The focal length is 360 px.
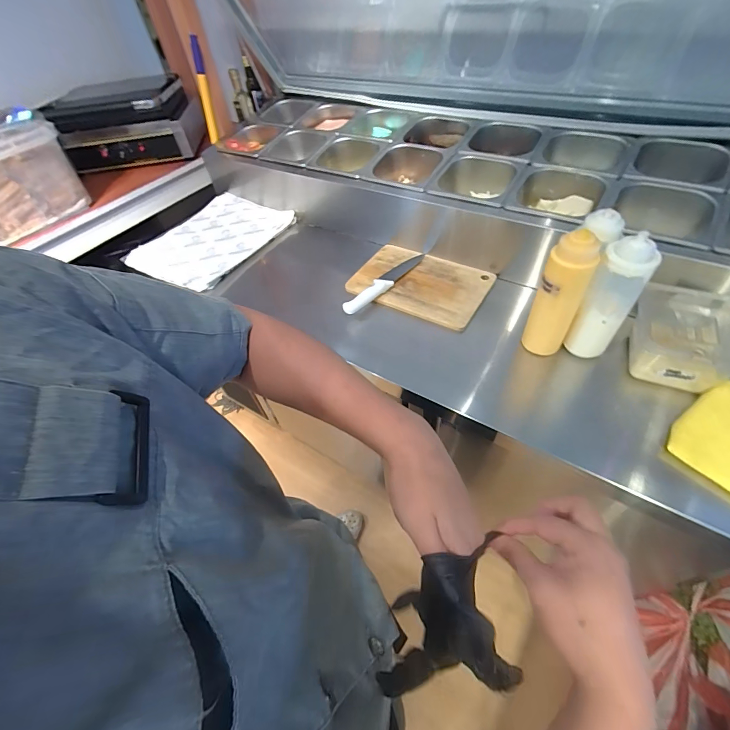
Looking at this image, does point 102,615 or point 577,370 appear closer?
point 102,615

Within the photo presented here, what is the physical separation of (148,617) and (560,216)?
2.767 feet

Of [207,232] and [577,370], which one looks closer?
[577,370]

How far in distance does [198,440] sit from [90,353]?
93mm

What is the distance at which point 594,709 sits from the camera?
0.722 ft

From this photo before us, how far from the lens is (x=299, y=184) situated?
1.11 meters

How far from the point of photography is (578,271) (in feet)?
1.76

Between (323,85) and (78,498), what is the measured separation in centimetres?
134.0

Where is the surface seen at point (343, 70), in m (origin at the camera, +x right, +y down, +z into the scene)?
(-0.066, -0.917, 1.134)

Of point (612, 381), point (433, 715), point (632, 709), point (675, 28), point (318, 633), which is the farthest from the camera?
point (433, 715)

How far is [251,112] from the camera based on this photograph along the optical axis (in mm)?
1234

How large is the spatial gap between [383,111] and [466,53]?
25.2 centimetres

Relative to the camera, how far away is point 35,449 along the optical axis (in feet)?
0.54

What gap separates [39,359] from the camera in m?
0.19

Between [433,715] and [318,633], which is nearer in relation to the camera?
[318,633]

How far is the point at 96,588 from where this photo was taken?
15.4cm

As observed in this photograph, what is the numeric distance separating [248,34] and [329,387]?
4.169 ft

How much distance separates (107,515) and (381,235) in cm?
87.9

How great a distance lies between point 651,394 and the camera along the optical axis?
618 millimetres

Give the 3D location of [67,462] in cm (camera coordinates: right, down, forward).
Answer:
(-13.8, 4.5, 16.9)

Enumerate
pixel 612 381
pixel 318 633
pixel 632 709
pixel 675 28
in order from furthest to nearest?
pixel 675 28
pixel 612 381
pixel 318 633
pixel 632 709

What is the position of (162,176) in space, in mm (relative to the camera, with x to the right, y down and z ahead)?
(-706, -655, 1272)

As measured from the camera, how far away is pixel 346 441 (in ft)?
4.35
